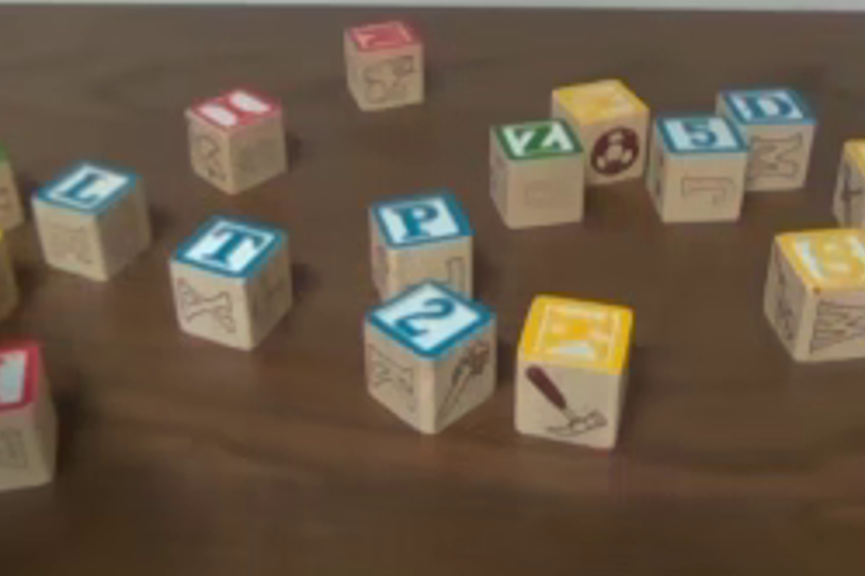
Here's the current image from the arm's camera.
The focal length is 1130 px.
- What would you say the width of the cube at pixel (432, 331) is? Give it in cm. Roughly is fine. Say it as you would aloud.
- four centimetres
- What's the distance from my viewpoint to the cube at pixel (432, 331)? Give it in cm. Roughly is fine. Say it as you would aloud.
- thirty-three centimetres
